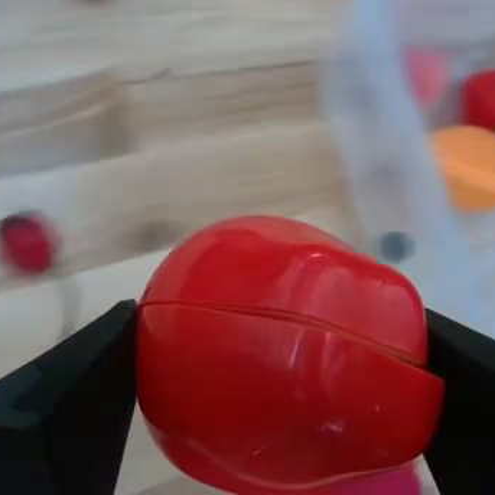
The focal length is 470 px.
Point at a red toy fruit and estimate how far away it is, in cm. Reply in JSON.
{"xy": [286, 354], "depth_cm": 7.5}
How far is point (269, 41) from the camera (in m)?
0.24
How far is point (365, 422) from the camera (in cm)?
7.5
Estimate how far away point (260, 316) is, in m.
0.08
